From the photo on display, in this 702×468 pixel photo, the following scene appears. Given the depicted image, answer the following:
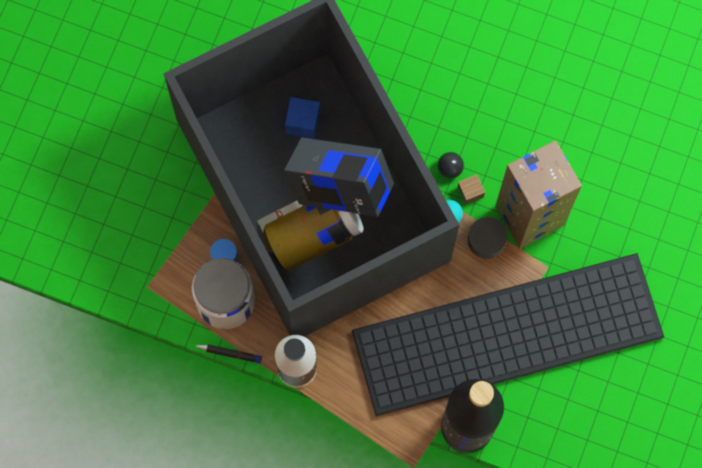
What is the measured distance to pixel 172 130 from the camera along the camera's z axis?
9.410ft

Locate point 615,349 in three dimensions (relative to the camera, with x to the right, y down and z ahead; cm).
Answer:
(38.2, 16.6, 277.6)

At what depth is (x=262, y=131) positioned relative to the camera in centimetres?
286.5

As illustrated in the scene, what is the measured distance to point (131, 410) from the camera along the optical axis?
11.250 ft

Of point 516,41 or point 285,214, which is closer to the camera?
point 285,214

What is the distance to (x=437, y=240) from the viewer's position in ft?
8.645

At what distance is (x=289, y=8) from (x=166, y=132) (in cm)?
26.8

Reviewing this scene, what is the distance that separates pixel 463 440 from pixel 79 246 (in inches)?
25.20

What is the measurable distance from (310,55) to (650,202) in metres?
0.549

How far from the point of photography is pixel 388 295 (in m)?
2.808

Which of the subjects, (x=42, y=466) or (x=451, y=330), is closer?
(x=451, y=330)

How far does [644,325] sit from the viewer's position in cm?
278.1

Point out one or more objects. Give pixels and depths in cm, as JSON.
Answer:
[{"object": "bottle", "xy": [472, 415], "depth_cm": 253.7}, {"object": "cap", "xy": [487, 238], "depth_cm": 279.9}]

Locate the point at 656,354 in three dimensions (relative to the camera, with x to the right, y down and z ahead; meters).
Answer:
(0.443, 0.175, 2.789)

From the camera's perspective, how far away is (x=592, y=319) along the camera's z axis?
2.783 meters

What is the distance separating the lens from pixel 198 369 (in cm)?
344.7

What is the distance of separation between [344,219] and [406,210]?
0.700 ft
